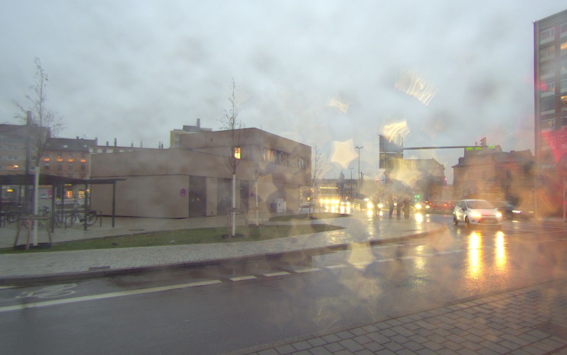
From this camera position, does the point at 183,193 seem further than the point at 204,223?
Yes

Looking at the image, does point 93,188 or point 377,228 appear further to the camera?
point 93,188

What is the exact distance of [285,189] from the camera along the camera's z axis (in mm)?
37308

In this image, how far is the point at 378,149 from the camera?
1015 inches

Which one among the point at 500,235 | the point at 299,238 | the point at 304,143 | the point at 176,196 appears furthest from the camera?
the point at 304,143

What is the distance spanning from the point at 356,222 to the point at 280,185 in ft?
57.3

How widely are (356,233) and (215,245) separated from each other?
5196 millimetres

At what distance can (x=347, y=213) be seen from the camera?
27.8m

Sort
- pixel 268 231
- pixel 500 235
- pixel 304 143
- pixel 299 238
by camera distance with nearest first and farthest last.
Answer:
pixel 299 238
pixel 268 231
pixel 500 235
pixel 304 143

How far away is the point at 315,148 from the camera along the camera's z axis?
2630cm

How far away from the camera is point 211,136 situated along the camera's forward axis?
33.8 meters

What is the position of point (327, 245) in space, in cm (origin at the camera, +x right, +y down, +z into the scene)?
(129, 190, 987)

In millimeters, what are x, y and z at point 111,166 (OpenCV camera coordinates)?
(-12780, -791, 26508)

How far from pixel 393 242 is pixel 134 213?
67.2 ft

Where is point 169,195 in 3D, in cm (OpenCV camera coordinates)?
(-763, 118, 2356)

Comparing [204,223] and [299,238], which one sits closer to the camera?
[299,238]

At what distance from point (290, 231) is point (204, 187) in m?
12.7

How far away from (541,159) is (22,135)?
278ft

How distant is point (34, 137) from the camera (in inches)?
452

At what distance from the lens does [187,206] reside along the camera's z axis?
24342mm

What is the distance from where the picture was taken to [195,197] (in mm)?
24015

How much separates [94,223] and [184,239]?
9122 mm

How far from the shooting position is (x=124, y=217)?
22669 mm
